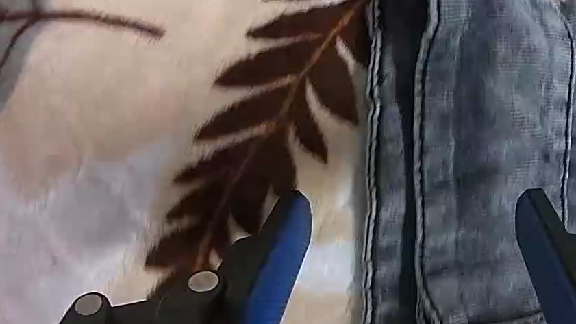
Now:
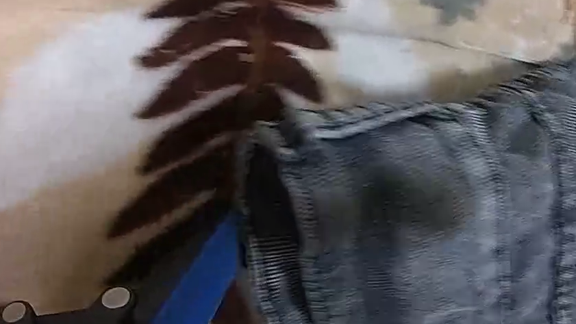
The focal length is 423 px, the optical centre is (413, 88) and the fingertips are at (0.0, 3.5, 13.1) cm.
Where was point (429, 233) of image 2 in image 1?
[515, 53]
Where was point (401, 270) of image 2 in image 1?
[490, 82]
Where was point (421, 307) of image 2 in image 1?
[501, 128]
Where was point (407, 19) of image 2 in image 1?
out of view
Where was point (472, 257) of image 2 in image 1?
[545, 95]
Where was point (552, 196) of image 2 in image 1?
out of view
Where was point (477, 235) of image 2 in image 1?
[551, 75]
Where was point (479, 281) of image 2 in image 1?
[549, 124]
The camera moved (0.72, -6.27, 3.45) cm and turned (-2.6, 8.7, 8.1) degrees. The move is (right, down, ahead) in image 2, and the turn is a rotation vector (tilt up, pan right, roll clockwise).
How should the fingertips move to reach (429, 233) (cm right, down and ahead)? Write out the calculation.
Same point in image 1: (515, 53)
Lens distortion: small
Without the rotation = (515, 53) rotated by (2.6, -8.7, -8.1) degrees = (442, 25)
Disparity in y = 25 − 233 = -208 px
Pixels from centre = 25 − 88 = -63 px
Depth = (focal length × move down − pixels from centre × move ahead) / disparity = (423 × (-6.27) − (-63) × 3.45) / (-208) = (-2652.21 − (-217.35)) / (-208) = -2434.86 / (-208) = 11.7 cm
Right of the camera ≈ 0.5 cm
Down from the camera ≈ 4.2 cm
From the fingertips = (right, down, depth) − fingertips = (0.5, 4.2, 11.7) − (0.0, 3.5, 13.1) = (0.5, 0.7, -1.4) cm
Between the fingers? yes
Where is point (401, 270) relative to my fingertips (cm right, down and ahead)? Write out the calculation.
Same point in image 1: (490, 82)
Lens distortion: large, but it mostly cancels out here
Without the rotation = (490, 82) rotated by (2.6, -8.7, -8.1) degrees = (422, 57)
Disparity in y = 57 − 270 = -213 px
Pixels from centre = 57 − 88 = -31 px
Depth = (focal length × move down − pixels from centre × move ahead) / disparity = (423 × (-6.27) − (-31) × 3.45) / (-213) = (-2652.21 − (-106.95)) / (-213) = -2545.26 / (-213) = 11.9 cm
Right of the camera ≈ -0.4 cm
Down from the camera ≈ 5.5 cm
From the fingertips = (right, down, depth) − fingertips = (-0.4, 5.5, 11.9) − (0.0, 3.5, 13.1) = (-0.4, 2.0, -1.2) cm
Between the fingers? maybe
